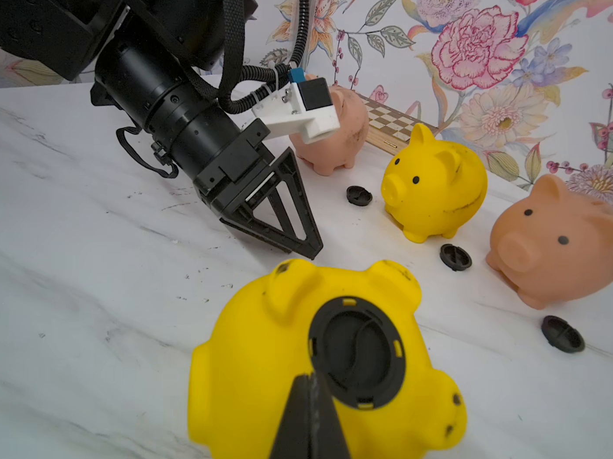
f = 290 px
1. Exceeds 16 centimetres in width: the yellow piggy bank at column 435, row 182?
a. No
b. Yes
a
